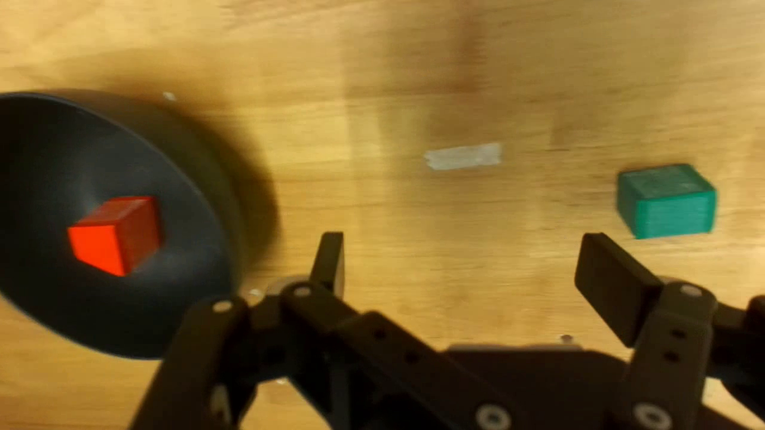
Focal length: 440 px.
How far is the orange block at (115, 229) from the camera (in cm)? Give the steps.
True size ~ 4.2 cm
Edges: (100, 207), (140, 264)
Size in the image = sqrt((140 - 100)**2 + (264 - 207)**2) = 70 px
Distance = focal length * true size / size in the image = 440 * 4.2 / 70 = 26.4 cm
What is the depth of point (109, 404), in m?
0.428
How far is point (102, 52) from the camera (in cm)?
25.1
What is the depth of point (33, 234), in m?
0.279
